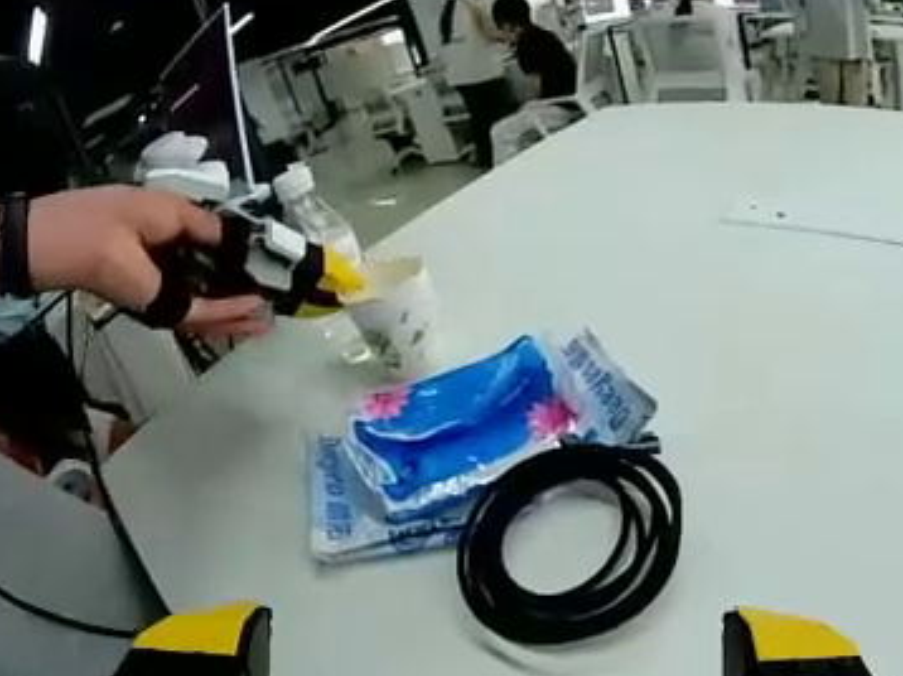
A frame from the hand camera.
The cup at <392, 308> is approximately 6cm in width.
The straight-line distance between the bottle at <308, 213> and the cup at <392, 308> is 11cm.
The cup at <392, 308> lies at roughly 38cm from the camera.
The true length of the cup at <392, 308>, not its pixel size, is 9cm.
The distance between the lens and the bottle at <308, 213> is 40cm.
